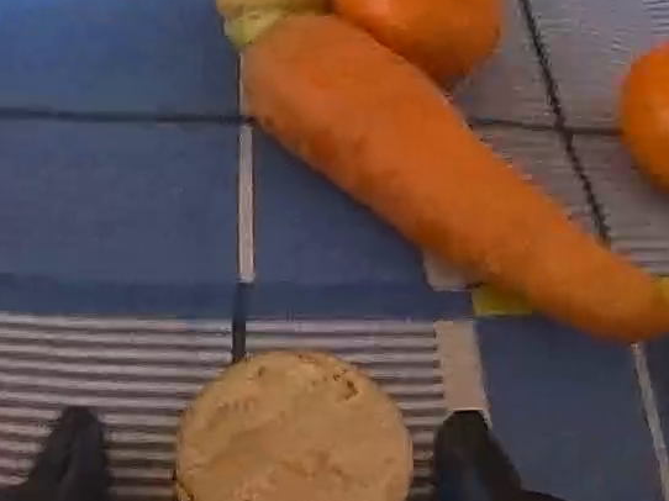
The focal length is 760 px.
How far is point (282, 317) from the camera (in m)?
0.14
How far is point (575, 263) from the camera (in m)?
0.13
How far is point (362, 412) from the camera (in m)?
0.10
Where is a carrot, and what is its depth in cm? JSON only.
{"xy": [333, 96], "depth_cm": 14.8}
